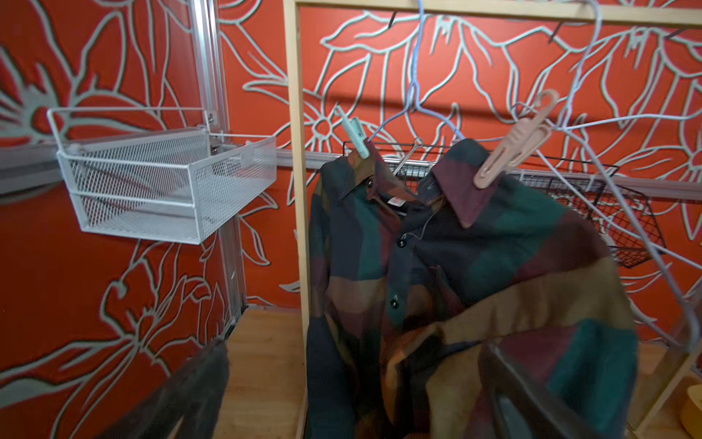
find the forward offset of the plaid shirt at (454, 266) from the fingertips along the gripper's axis
(in inches) Answer in JSON. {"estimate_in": 5.4}
Lateral shift needed to align the end effector with the plaid shirt in inches? Answer in JSON. Count left as positive. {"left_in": -4.0}
